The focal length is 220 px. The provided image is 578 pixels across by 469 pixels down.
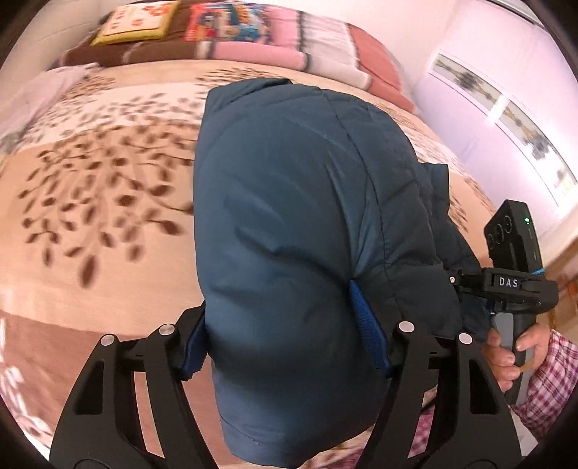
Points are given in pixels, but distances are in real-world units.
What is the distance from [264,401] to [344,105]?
18.7 centimetres

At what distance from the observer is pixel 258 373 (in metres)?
0.082

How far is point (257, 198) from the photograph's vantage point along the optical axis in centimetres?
10.7

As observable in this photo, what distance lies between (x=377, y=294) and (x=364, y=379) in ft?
0.151

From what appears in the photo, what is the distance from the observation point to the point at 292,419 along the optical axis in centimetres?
7.3

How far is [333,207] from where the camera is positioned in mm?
110

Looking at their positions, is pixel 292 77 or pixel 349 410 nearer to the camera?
pixel 349 410

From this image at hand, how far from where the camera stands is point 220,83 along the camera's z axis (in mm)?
479

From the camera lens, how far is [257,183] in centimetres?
10.9

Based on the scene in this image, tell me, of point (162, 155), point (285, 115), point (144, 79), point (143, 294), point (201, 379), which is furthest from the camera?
point (144, 79)

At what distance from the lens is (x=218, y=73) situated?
1.714 feet

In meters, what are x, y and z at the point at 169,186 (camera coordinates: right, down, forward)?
(-0.146, -0.057, 0.247)

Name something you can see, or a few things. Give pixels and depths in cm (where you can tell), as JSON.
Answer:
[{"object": "leaf-patterned bed cover", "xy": [90, 202]}, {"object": "dark blue puffy jacket", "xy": [289, 216], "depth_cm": 10.4}, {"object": "checked sleeve", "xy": [549, 379]}]

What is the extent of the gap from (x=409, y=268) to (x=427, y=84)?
2.330 m

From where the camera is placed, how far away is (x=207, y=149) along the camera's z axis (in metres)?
0.127

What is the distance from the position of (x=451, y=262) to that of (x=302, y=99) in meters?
0.216

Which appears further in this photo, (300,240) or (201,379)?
(201,379)

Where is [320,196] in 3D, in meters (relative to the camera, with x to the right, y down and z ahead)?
(0.018, -0.018, 0.110)
